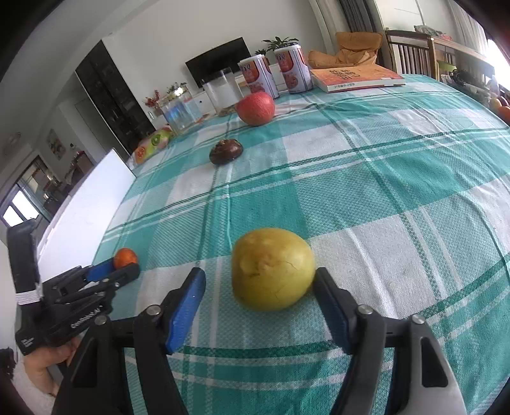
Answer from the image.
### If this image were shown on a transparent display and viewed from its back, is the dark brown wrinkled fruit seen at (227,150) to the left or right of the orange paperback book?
right

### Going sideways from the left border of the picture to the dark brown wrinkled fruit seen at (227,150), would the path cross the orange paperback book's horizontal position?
no

